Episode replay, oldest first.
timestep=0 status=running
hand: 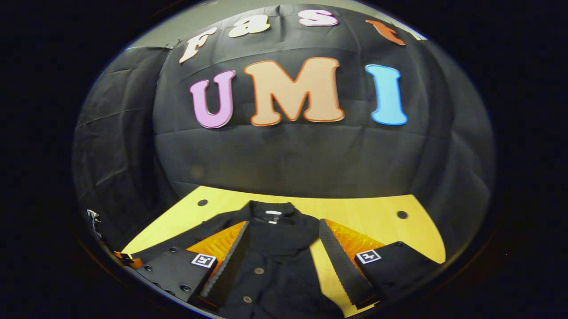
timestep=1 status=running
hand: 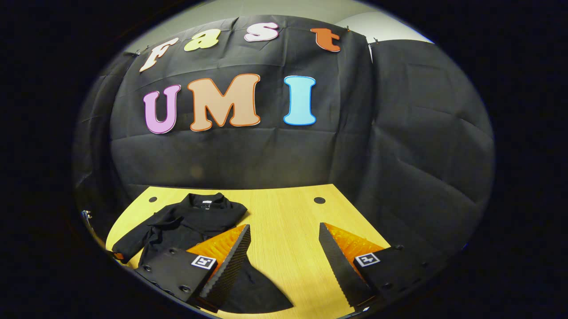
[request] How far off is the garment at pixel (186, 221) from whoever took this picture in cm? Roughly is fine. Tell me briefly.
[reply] Roughly 40 centimeters from the viewpoint.
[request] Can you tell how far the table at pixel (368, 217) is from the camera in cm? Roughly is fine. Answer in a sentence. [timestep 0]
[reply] The table at pixel (368, 217) sits about 41 centimeters away.
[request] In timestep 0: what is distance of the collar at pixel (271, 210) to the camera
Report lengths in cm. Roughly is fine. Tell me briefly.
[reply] Around 48 centimeters.
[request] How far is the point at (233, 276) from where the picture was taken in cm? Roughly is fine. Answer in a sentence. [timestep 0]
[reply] I'd say 7 centimeters.
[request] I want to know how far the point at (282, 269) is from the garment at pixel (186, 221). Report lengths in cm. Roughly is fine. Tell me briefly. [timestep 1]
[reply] Roughly 35 centimeters in a straight line.
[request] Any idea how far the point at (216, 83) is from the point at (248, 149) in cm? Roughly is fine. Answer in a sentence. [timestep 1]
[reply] The distance is about 40 centimeters.
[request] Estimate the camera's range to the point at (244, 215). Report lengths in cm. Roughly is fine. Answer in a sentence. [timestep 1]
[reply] The point at (244, 215) sits about 50 centimeters away.
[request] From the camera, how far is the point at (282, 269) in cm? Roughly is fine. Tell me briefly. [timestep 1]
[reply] About 29 centimeters.
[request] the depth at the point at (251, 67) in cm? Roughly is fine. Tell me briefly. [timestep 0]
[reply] Around 43 centimeters.
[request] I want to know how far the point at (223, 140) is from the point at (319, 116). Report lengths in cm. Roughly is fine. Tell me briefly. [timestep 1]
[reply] Straight line: 47 centimeters.
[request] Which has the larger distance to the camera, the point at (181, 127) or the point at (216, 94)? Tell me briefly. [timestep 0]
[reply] Looks like the point at (181, 127).
